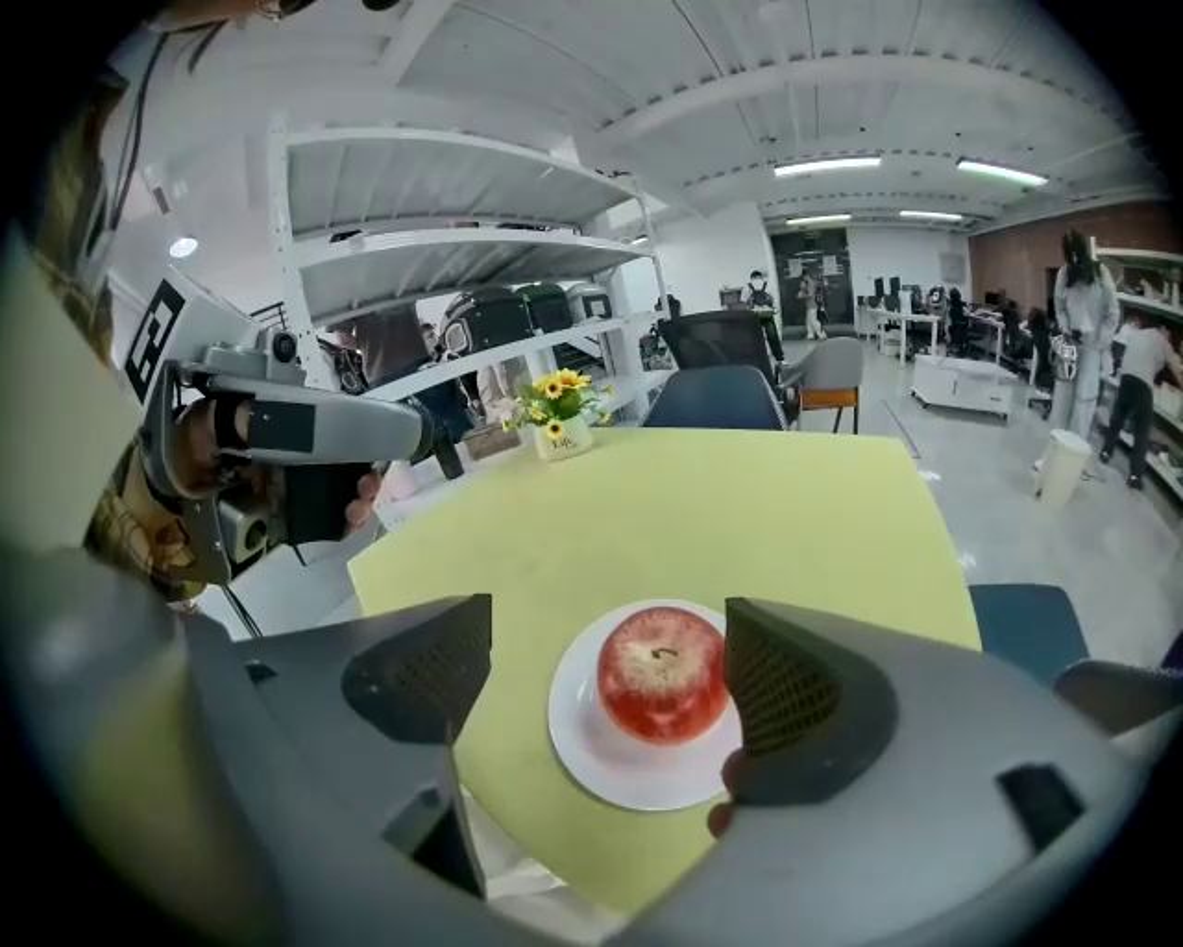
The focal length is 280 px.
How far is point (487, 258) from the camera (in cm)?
99.2
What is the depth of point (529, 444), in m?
0.727
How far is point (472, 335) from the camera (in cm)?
90.1
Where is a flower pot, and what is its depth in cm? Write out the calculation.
Location: (573, 442)
Opposite edges: (536, 447), (591, 432)
Size in pixels = √((591 - 536)² + (447 - 432)²) = 57 px
True size ≈ 11.9 cm
Distance from the camera = focal length · true size / size in pixels = 280 · 11.9 / 57 = 58.5 cm
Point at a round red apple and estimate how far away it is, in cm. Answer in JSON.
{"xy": [658, 676], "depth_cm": 11.8}
